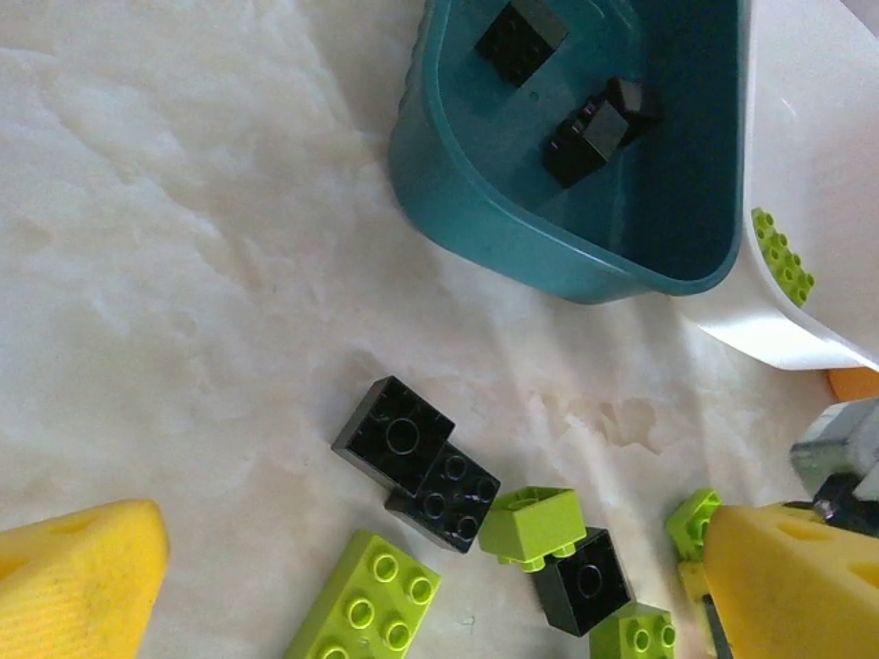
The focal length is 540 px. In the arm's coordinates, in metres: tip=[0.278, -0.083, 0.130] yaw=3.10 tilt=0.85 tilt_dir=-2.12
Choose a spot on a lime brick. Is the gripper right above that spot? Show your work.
Lime brick: at (367, 614)
Where the gripper would land: (276, 504)
Error right in the picture ≈ 0.028 m
Error up in the picture ≈ -0.035 m
Picture right, in the arm's axes = (cos(yaw), sin(yaw)) = (cos(3.10), sin(3.10)) = (-0.999, 0.042)
Picture up, in the arm's axes = (-sin(yaw), cos(yaw)) = (-0.042, -0.999)
Move = error right × picture right + error up × picture up = 0.028 × (-0.999, 0.042) + (-0.035) × (-0.042, -0.999) = (-0.027, 0.036) m
Target = tip + move = (0.278, -0.083) + (-0.027, 0.036) = (0.251, -0.047) m
Distance to move = √((-0.027)² + 0.036²) = 0.045 m
Lined up (within 0.02 m)? 0.045 ≥ 0.02, so no
